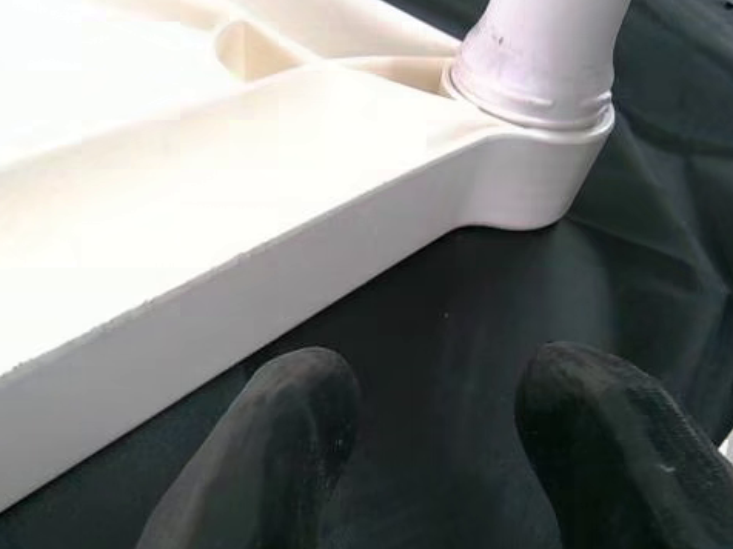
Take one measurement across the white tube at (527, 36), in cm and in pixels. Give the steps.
True size ≈ 3.9 cm
Edge pixels: (477, 25), (612, 56)
Size in the image = √((612 - 477)² + (56 - 25)²) = 139 px
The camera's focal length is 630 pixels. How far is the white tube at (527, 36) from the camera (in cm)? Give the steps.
Depth = focal length × true size / size in the image = 630 × 3.9 / 139 = 17.7 cm
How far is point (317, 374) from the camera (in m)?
0.090
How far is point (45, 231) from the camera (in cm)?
12.0
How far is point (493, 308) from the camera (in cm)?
17.7
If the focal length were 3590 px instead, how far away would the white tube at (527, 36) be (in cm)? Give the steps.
Depth = focal length × true size / size in the image = 3590 × 3.9 / 139 = 100.7 cm
